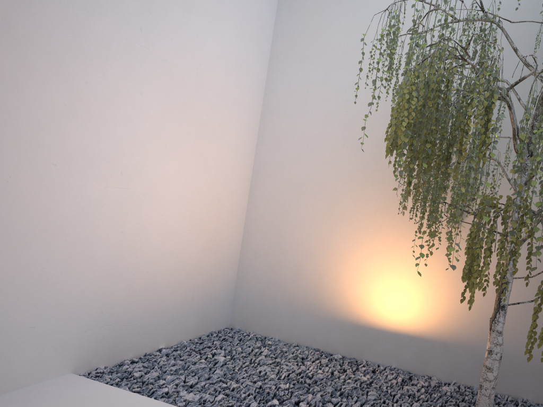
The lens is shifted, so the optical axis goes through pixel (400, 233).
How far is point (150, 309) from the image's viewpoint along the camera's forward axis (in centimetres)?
315

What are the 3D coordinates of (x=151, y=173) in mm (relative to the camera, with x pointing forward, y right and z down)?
(2963, -1636, -399)

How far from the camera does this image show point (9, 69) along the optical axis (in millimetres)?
2085

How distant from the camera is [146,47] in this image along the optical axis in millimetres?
2762

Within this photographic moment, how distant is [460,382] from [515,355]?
1.58 feet

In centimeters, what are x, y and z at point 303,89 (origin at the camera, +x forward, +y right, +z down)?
(387, -84, -125)

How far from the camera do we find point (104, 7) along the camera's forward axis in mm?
2465

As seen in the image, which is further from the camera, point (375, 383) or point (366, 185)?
point (366, 185)

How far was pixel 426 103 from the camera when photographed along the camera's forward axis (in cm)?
204

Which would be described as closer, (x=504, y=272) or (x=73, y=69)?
(x=504, y=272)

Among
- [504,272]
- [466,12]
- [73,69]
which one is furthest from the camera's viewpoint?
[466,12]

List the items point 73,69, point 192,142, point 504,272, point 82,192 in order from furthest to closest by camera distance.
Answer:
point 192,142
point 82,192
point 73,69
point 504,272

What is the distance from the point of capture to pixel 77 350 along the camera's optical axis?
2.66 m

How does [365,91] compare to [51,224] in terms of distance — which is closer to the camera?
[51,224]

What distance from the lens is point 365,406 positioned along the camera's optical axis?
2.81 meters

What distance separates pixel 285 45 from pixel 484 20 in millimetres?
1903

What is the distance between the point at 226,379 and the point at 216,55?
2351 millimetres

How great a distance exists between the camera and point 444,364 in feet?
11.6

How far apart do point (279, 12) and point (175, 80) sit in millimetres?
1370

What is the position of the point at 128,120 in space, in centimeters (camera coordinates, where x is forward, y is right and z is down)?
(273, -166, -69)

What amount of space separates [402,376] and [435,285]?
2.44 feet

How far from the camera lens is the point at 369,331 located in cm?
370

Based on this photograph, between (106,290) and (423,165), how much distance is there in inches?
85.6
